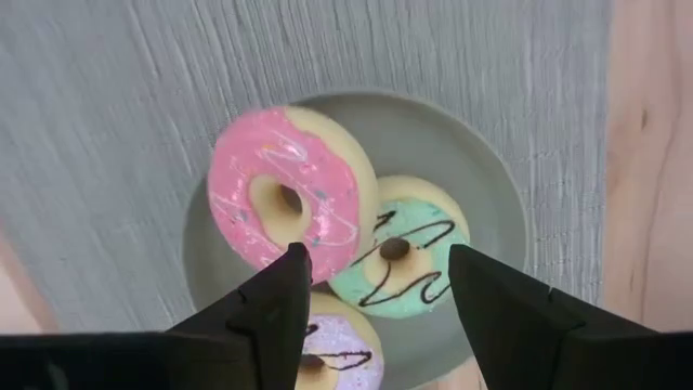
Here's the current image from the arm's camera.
> How far is the grey-green plate near <493, 206> from where the picture was taken?
(1) 118 mm
(2) 378 mm
(3) 211 mm
3
> From the tips of the fingers, how far forward along the approach axis is the green donut near <403, 255>?
(1) 76 mm
(2) 28 mm
(3) 46 mm
1
> How much lateral travel brings the tool tip in line with the pink donut near <288, 203>?
(1) 36 mm to the right
(2) 36 mm to the left
2
> L/R offset to the green donut near <403, 255> from the tips?
(1) 20 mm to the left
(2) 20 mm to the right
2
